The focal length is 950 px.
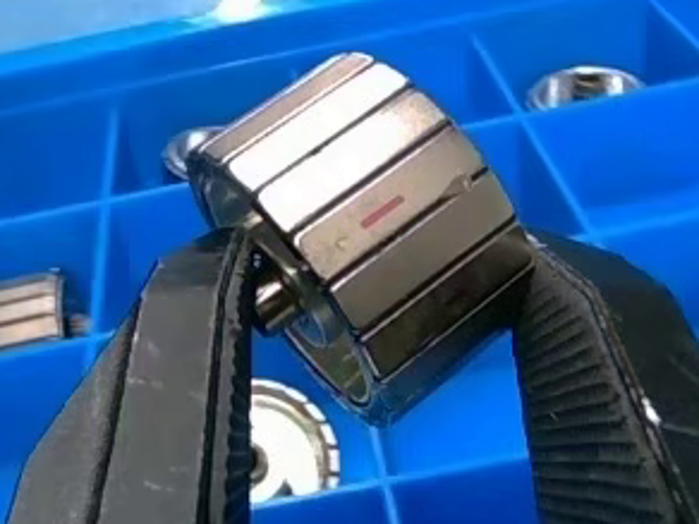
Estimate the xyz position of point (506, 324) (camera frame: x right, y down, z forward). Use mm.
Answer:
(16, 6, 99)

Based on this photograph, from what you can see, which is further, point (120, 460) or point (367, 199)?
point (367, 199)

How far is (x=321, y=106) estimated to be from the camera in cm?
10.1

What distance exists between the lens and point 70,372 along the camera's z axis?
0.193m

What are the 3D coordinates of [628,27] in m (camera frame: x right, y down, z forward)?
(0.079, -0.067, 0.267)

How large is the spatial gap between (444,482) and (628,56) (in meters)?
0.161

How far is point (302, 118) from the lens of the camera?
10.0 centimetres

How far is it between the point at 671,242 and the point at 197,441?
6.07 inches

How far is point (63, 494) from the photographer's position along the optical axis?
65 mm

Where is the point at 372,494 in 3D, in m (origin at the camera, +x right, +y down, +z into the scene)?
(0.003, 0.037, 0.157)

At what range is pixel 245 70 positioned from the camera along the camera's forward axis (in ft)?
0.840

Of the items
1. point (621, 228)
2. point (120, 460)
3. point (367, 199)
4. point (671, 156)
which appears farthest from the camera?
point (671, 156)

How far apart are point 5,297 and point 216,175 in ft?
0.417

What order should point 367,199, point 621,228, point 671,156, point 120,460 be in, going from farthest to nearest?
point 671,156, point 621,228, point 367,199, point 120,460

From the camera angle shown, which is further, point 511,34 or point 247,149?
point 511,34

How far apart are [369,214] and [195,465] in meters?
0.035

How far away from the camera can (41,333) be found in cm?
20.5

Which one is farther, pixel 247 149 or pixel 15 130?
pixel 15 130

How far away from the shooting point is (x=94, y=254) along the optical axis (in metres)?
0.226

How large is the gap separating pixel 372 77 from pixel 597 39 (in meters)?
0.183

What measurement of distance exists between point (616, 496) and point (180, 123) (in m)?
0.207

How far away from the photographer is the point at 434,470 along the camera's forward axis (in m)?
0.156

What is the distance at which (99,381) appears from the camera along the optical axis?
7.3 cm
